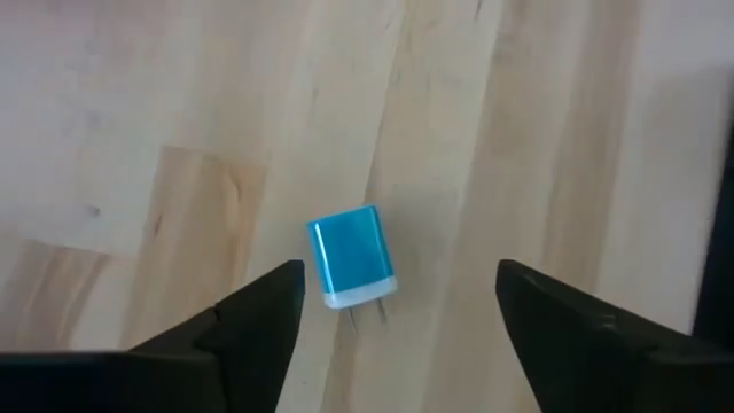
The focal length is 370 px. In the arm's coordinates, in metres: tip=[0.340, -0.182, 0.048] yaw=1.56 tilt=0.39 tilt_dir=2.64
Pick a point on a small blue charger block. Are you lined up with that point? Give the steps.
Small blue charger block: pixel (345, 234)
Spot straight below the gripper: (383, 261)
Error right in the picture: about -0.014 m
Error up in the picture: about 0.010 m
Picture right, in the arm's axes = (cos(yaw), sin(yaw)) = (cos(1.56), sin(1.56)) = (0.011, 1.000)
Picture up, in the arm's axes = (-sin(yaw), cos(yaw)) = (-1.000, 0.011)
Move = error right * picture right + error up * picture up = -0.014 * (0.011, 1.000) + 0.010 * (-1.000, 0.011) = (-0.010, -0.014) m
Goal = tip + move = (0.340, -0.182) + (-0.010, -0.014) = (0.330, -0.196) m
Length of the move = sqrt((-0.010)^2 + (-0.014)^2) = 0.017 m
Lined up (within 0.02 m)? 0.017 < 0.02, so yes
